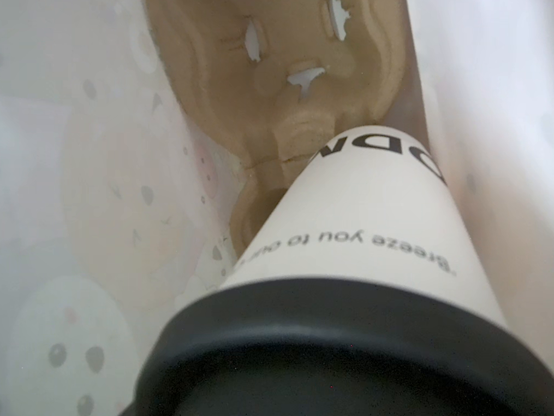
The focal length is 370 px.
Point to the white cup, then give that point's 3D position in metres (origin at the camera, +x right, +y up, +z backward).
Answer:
(359, 221), at (0.020, -0.003, -0.083)

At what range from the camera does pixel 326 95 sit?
18.8cm

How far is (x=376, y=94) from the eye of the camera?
0.550ft

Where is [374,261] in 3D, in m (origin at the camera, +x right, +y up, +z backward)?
(0.019, -0.010, -0.070)

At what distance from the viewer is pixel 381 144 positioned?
121mm

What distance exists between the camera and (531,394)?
56 millimetres

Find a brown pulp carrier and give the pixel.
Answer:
(275, 23)

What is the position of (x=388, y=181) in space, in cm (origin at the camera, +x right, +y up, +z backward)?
(3.2, 0.7, -10.0)

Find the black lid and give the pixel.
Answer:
(338, 347)

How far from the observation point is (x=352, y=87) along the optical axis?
179mm

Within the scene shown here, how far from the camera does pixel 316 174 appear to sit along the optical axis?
0.368 feet

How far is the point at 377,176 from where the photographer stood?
0.339ft

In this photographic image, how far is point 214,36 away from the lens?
0.615ft
